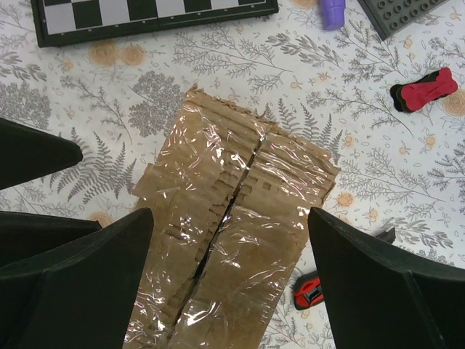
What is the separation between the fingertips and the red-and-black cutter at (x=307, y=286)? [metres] 0.278 m
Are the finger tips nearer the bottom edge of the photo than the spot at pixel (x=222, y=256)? no
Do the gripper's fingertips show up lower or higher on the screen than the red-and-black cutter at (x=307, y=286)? higher
